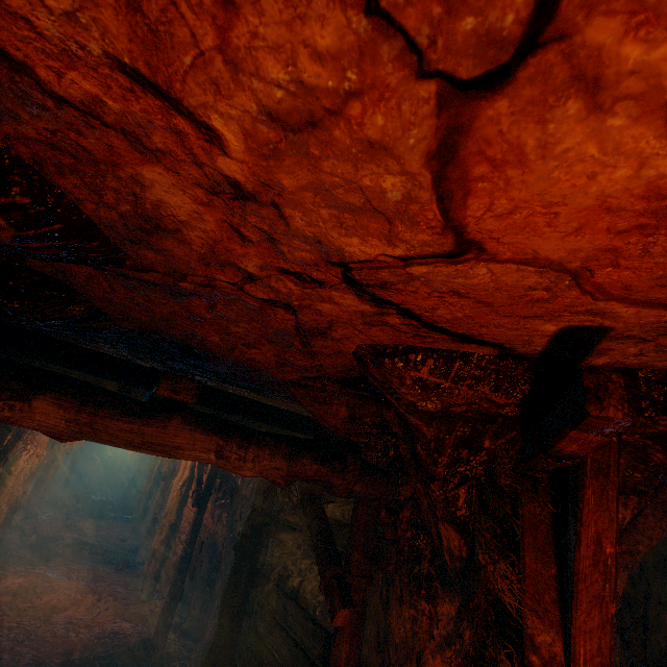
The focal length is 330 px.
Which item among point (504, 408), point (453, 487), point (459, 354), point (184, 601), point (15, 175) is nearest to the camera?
point (15, 175)

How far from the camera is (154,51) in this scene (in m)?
0.74

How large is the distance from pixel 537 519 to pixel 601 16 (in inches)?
96.5

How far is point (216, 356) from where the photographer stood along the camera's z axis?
9.11 ft

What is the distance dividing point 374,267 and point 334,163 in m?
0.51

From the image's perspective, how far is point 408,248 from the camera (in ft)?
3.58

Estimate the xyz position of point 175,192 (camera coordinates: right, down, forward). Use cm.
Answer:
(-62, -55, 130)

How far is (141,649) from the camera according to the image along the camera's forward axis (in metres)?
6.44

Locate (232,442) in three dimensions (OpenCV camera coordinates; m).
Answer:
(-0.75, 0.81, 2.48)

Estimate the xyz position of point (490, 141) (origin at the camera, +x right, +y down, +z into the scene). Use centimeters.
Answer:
(33, -41, 71)

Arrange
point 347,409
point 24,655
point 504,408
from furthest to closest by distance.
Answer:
point 24,655 > point 347,409 > point 504,408

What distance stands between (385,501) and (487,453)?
4.09 feet

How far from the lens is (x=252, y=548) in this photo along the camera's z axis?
494cm

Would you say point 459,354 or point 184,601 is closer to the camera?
point 459,354

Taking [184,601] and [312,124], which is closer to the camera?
[312,124]

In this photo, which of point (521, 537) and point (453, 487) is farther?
point (453, 487)

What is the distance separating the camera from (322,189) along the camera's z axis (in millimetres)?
959

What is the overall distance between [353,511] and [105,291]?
286 centimetres

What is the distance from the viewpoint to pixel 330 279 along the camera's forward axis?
59.8 inches

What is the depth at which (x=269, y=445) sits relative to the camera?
2.63 meters

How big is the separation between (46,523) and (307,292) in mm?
19559

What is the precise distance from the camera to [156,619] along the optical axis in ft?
26.9

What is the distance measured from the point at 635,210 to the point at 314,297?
4.14 feet
